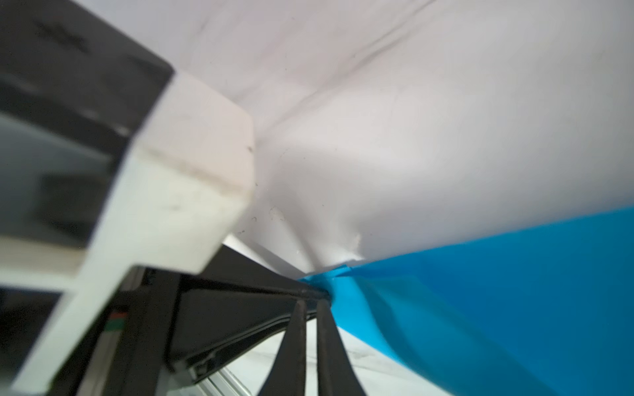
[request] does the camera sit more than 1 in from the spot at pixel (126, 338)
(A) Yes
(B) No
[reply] (A) Yes
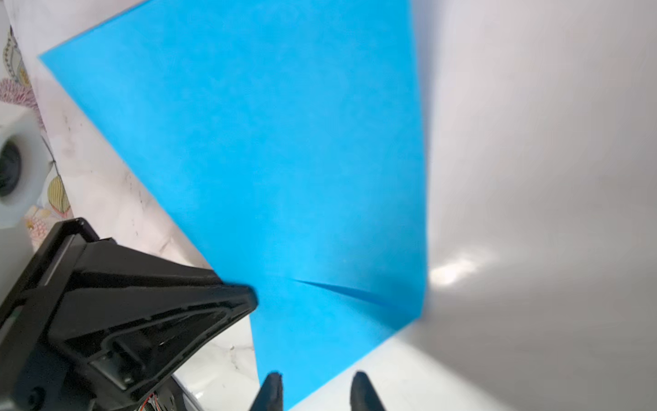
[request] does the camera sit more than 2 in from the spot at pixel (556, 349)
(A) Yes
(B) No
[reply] (A) Yes
